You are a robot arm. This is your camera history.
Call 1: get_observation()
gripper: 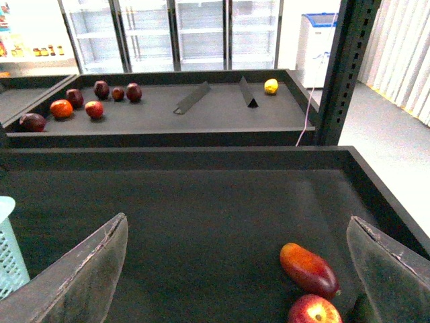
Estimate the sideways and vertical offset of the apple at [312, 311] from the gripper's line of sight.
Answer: right: 5.4 in, then down: 12.6 in
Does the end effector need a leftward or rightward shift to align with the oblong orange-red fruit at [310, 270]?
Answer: right
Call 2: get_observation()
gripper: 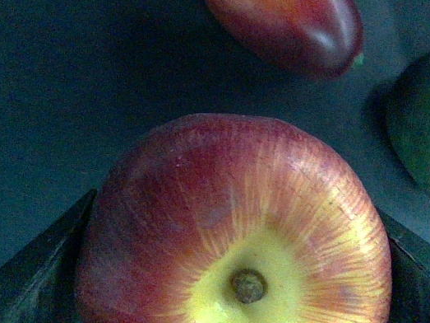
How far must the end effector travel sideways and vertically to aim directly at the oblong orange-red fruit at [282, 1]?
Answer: right: 1.5 in, then up: 1.6 in
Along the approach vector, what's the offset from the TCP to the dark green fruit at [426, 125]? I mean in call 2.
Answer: 3.1 in
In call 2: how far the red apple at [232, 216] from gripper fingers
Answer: 1.5 in
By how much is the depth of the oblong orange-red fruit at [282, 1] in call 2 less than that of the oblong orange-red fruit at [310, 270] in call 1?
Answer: 11.6 in
